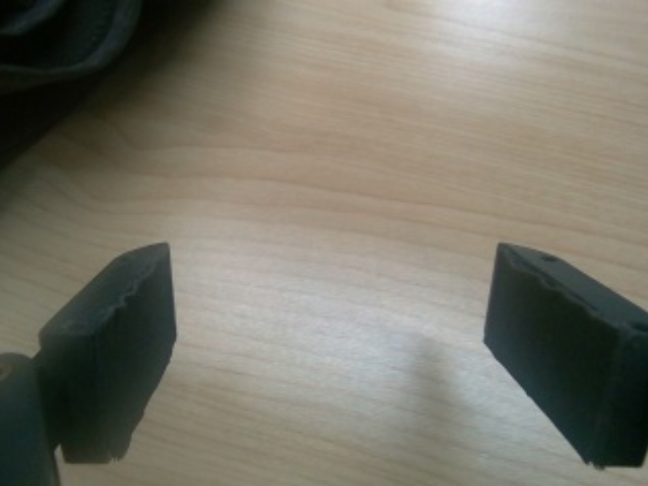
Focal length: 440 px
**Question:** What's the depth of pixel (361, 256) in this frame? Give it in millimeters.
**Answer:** 146 millimeters.

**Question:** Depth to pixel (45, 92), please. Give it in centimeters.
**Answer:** 16.3 centimeters.

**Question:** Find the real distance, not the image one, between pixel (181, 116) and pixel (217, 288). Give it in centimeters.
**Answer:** 7.7 centimeters.

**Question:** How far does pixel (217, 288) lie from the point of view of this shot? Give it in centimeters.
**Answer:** 14.0 centimeters.

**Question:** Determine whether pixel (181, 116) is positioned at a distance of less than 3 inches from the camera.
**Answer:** No.

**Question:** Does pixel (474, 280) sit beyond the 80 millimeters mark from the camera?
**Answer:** Yes.

